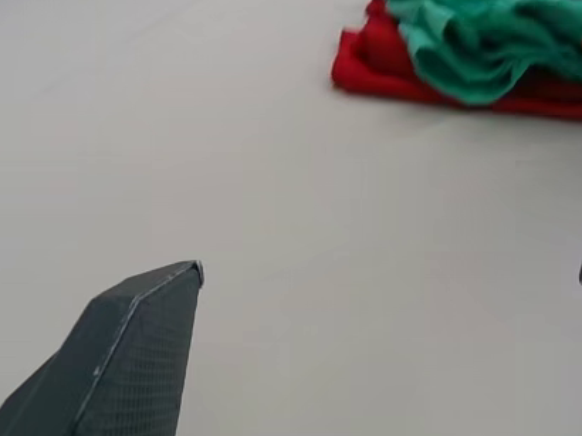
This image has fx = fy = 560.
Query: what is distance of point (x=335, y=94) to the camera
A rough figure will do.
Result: 0.39 meters
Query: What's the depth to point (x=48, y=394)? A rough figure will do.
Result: 0.06 meters
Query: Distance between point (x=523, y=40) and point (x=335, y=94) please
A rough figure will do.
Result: 0.13 meters
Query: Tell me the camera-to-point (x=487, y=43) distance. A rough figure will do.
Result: 0.36 meters
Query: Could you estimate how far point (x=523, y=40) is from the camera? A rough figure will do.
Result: 0.35 meters
